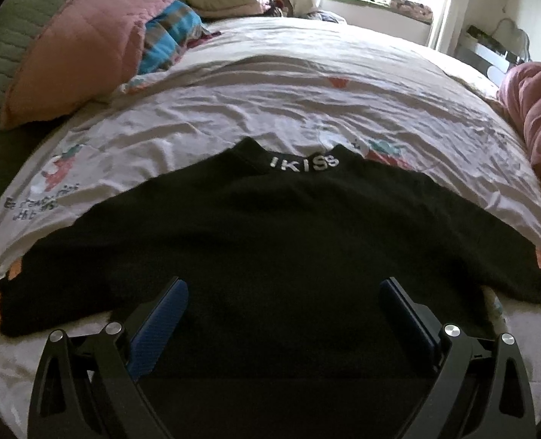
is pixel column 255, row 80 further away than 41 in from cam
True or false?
False.
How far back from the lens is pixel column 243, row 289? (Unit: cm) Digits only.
20.1
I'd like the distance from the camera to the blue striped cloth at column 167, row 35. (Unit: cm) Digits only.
46.0
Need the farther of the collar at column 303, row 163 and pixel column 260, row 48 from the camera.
pixel column 260, row 48
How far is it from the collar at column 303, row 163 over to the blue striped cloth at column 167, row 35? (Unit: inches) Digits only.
22.9
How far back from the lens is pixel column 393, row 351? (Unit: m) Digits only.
0.164
